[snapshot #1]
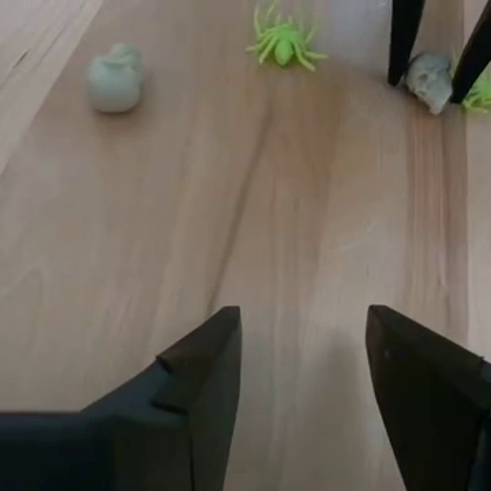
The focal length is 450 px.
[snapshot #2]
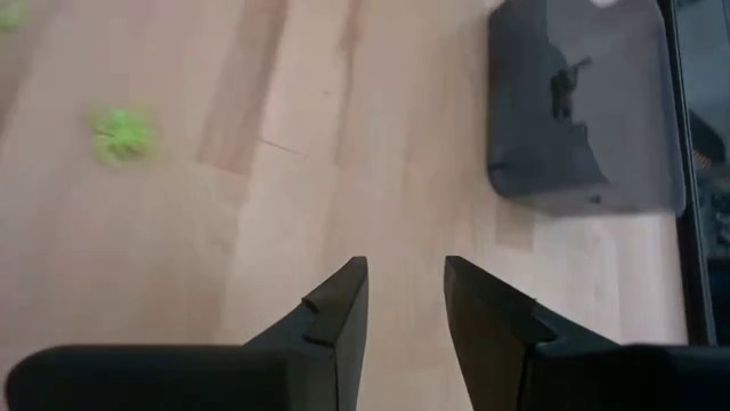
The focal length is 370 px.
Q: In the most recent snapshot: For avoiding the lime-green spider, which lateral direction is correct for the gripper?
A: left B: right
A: B
